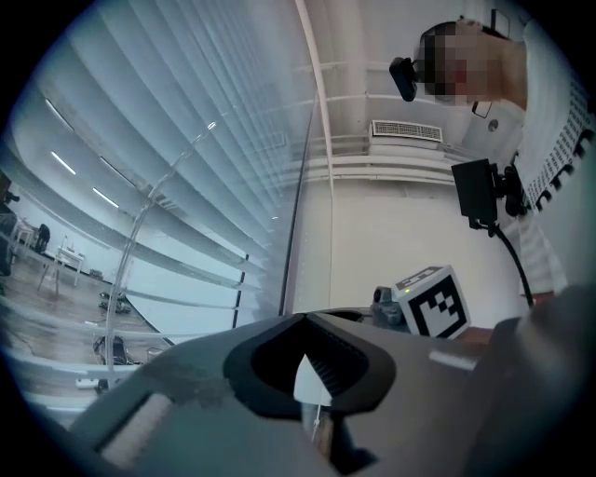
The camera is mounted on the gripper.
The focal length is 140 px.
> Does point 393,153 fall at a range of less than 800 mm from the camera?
No
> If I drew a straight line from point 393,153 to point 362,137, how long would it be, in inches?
It's about 21.0 in.
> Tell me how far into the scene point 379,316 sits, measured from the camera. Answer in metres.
Somewhere near 0.139 m.
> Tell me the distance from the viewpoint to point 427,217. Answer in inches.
Its depth is about 61.4 in.
